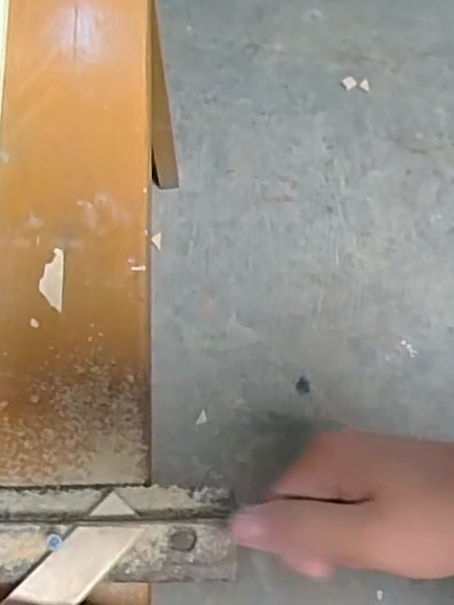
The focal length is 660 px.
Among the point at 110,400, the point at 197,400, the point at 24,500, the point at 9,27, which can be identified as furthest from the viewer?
the point at 197,400

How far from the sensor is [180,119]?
4.600ft

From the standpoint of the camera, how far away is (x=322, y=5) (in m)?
1.53

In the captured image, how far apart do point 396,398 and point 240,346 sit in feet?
0.99

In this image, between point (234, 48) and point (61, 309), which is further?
point (234, 48)

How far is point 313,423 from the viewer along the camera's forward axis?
46.32 inches

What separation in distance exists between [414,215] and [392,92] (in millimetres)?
297

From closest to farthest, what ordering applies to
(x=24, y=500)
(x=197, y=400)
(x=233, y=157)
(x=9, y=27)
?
(x=24, y=500) → (x=9, y=27) → (x=197, y=400) → (x=233, y=157)

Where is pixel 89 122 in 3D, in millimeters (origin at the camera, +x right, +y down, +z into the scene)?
(-93, -121, 450)

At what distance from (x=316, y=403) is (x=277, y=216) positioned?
1.281 ft

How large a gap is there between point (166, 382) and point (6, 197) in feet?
2.56

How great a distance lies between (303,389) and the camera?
119.9cm

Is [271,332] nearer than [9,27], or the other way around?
[9,27]

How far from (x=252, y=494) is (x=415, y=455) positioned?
857mm

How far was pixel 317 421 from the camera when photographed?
3.868 ft

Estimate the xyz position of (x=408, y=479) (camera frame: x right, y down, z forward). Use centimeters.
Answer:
(8.3, 8.1, 29.6)

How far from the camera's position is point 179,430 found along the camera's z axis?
1154 millimetres

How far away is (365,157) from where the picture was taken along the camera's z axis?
1396 millimetres

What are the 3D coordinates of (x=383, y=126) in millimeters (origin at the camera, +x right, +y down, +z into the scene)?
(332, -373, 1423)

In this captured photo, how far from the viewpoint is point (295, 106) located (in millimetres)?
1428

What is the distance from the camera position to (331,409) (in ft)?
3.89

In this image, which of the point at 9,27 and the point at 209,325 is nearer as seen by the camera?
the point at 9,27

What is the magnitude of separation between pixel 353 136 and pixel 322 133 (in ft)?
0.21
